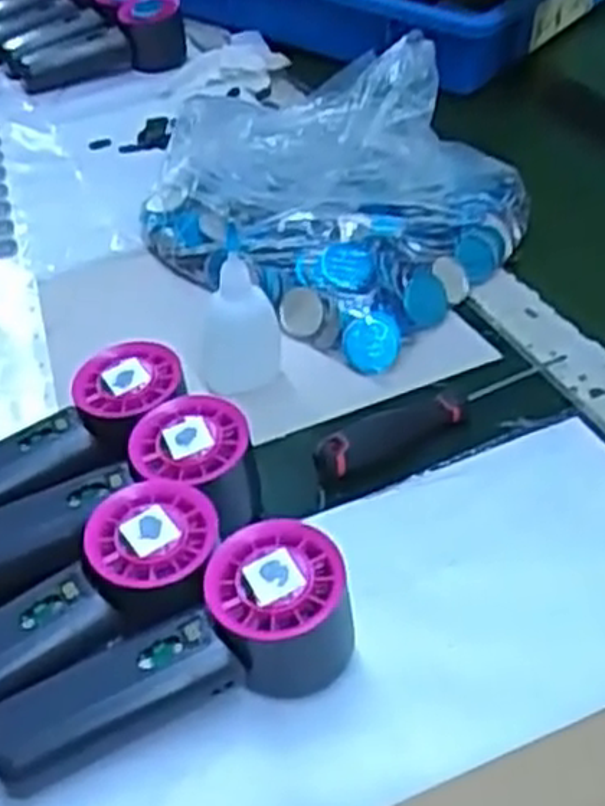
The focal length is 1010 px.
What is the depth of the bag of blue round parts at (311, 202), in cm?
68.1
